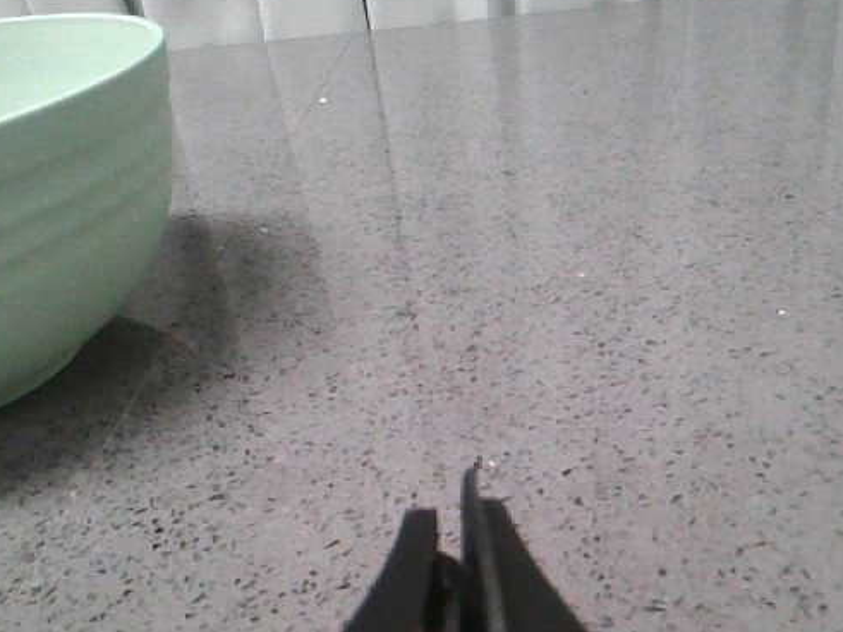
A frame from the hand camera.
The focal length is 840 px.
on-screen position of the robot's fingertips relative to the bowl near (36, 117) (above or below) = Below.
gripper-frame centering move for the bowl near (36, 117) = 10.1 centimetres left, 4.9 centimetres up.
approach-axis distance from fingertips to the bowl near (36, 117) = 11.3 centimetres.
